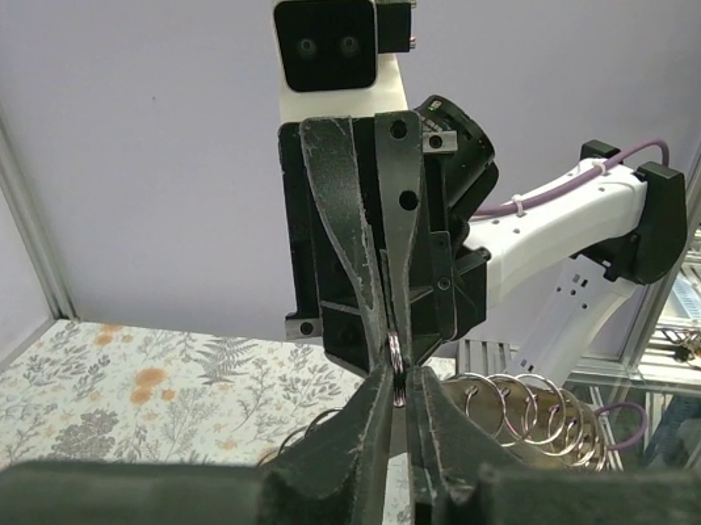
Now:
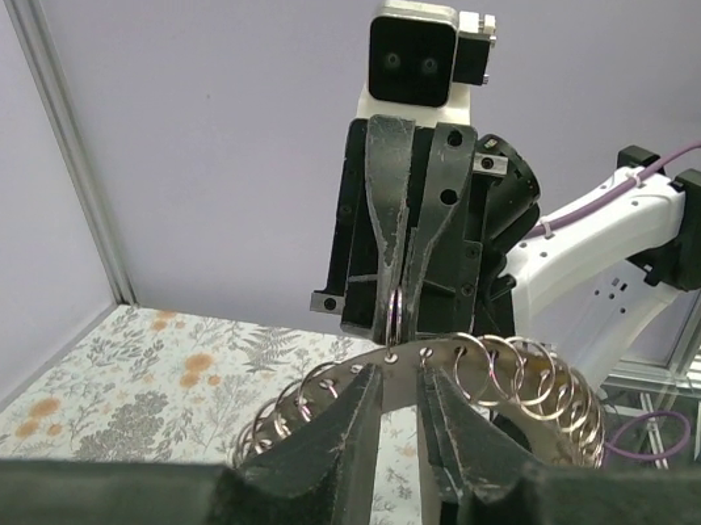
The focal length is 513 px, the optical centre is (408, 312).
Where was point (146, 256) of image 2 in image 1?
[87, 267]
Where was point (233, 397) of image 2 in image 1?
[189, 411]
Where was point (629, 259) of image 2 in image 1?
[590, 253]
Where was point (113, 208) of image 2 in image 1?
[49, 216]
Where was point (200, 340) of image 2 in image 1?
[150, 354]
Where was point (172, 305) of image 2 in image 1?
[117, 318]
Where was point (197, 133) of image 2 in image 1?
[142, 136]
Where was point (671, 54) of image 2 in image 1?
[617, 61]
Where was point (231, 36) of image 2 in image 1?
[178, 35]
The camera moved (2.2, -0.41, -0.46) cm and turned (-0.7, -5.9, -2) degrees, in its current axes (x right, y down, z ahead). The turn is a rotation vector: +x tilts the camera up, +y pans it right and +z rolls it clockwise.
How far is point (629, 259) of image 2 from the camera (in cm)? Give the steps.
Same point in image 1: (590, 253)
Lens distortion: small
With the camera's turn undone = (590, 253) rotated by (0.7, 5.9, 2) degrees = (654, 252)
Disparity in x = 654 - 629 = 25 px
Pixels from centre = 654 - 408 = 246 px
Depth = (focal length · move right - pixels from centre · move ahead) / disparity = (513 · 2.2 - 246 · (-0.46)) / 25 = (1128.6 - (-113.16)) / 25 = 1241.76 / 25 = 49.7 cm
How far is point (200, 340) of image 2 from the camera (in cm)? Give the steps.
Same point in image 1: (150, 354)
Lens distortion: small
With the camera's turn undone = (150, 354) rotated by (0.7, 5.9, 2) degrees = (212, 338)
Disparity in x = 212 - 200 = 12 px
Pixels from centre = 212 - 408 = -196 px
Depth = (focal length · move right - pixels from centre · move ahead) / disparity = (513 · 2.2 - (-196) · (-0.46)) / 12 = (1128.6 - 90.16) / 12 = 1038.44 / 12 = 86.5 cm
